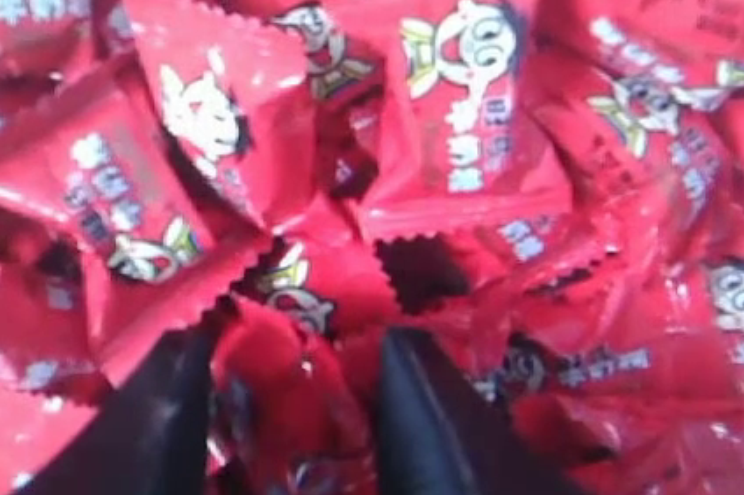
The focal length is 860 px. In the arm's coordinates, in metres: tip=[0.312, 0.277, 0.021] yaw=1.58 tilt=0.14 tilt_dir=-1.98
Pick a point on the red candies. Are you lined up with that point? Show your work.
Red candies: at (460, 111)
Going straight down, the gripper lands at: (302, 355)
Error right in the picture: about 0.020 m
Error up in the picture: about 0.039 m
Picture right, in the arm's axes = (cos(yaw), sin(yaw)) = (cos(1.58), sin(1.58)) = (-0.009, 1.000)
Picture up, in the arm's axes = (-sin(yaw), cos(yaw)) = (-1.000, -0.009)
Move = error right * picture right + error up * picture up = 0.020 * (-0.009, 1.000) + 0.039 * (-1.000, -0.009) = (-0.039, 0.020) m
New position = tip + move = (0.312, 0.277) + (-0.039, 0.020) = (0.273, 0.297) m
Length of the move = sqrt((-0.039)^2 + 0.020^2) = 0.044 m
Lined up (within 0.02 m)? 0.044 >= 0.02, so no
